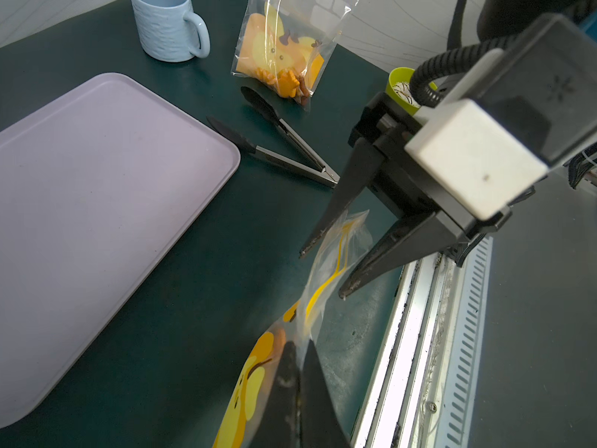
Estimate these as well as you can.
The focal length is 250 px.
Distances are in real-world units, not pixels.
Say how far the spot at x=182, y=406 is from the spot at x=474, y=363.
roughly 14.6in
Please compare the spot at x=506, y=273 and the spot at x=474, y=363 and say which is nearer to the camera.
the spot at x=474, y=363
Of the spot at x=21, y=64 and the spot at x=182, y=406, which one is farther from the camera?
the spot at x=21, y=64
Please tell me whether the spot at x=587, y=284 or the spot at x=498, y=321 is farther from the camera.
the spot at x=587, y=284
